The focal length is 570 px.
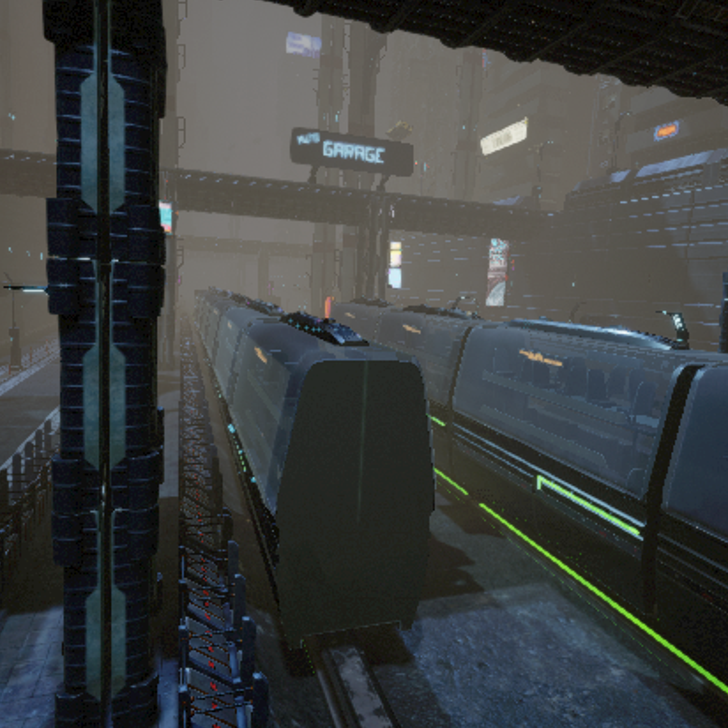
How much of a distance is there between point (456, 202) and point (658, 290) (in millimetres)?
14580

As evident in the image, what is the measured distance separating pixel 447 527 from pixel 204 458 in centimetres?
798

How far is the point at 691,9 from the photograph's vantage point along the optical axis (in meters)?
8.35

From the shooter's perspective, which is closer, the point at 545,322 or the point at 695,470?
the point at 695,470

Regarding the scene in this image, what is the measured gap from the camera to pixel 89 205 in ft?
21.1

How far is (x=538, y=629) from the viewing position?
39.2 ft

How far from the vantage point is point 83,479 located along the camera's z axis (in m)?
6.84

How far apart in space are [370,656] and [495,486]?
6.33m

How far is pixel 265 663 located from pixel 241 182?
3214 centimetres

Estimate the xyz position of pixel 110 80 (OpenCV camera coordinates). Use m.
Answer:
(-2.80, -3.15, 6.30)

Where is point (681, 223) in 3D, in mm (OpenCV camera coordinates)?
(17300, -7678, 30213)

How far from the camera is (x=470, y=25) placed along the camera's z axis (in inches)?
356

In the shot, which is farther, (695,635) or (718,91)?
(718,91)

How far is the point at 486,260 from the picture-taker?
49760 millimetres

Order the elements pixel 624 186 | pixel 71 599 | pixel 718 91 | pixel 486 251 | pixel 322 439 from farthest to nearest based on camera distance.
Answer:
pixel 486 251, pixel 624 186, pixel 718 91, pixel 322 439, pixel 71 599

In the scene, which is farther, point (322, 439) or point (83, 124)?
point (322, 439)

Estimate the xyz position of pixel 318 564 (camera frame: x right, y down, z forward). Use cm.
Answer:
(-73, 332, 948)

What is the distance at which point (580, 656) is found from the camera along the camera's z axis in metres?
11.1

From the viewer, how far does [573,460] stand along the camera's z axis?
45.0ft

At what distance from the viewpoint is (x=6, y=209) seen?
4719cm

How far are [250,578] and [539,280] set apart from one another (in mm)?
35762

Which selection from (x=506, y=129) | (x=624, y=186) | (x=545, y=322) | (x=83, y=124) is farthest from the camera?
(x=506, y=129)

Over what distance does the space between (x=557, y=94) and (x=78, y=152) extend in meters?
68.0
